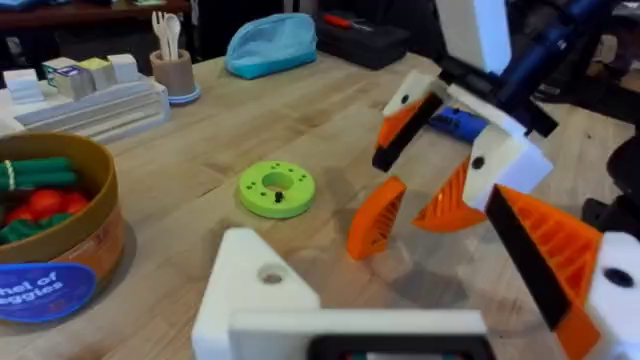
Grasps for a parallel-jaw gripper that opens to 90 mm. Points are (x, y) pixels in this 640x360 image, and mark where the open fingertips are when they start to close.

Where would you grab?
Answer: [[359, 188], [404, 230]]

